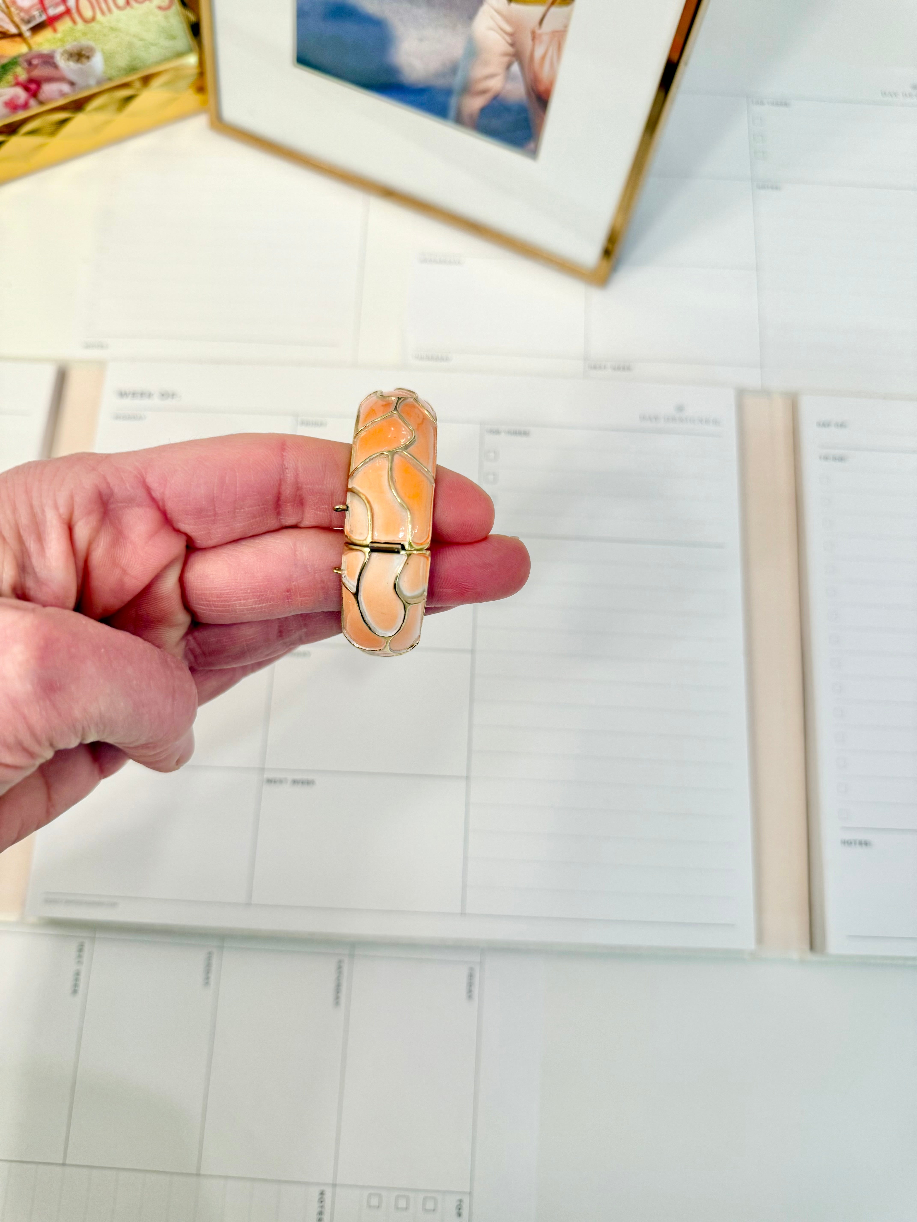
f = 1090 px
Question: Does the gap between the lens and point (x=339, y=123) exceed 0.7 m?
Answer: no

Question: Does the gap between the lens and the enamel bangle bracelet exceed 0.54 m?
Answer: no

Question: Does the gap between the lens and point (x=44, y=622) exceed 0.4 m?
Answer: no

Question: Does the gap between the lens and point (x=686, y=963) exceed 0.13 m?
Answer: yes

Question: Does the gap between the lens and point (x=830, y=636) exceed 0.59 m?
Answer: no

